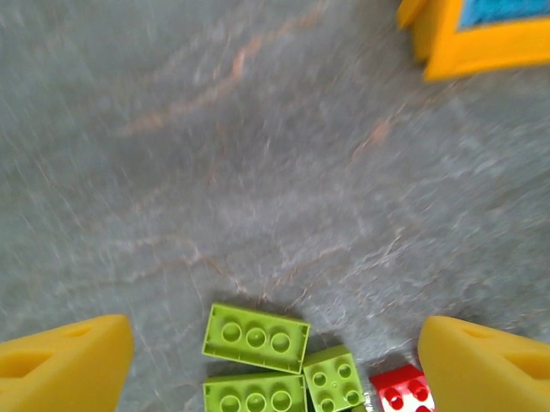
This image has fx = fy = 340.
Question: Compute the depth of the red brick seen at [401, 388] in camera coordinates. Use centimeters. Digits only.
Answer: 20.9

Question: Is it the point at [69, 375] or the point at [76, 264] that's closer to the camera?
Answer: point at [69, 375]

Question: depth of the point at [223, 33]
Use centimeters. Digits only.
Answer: 24.8

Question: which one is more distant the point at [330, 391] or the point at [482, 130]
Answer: point at [482, 130]

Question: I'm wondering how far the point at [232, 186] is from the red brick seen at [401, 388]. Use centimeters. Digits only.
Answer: 17.0

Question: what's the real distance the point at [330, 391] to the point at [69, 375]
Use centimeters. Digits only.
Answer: 17.8

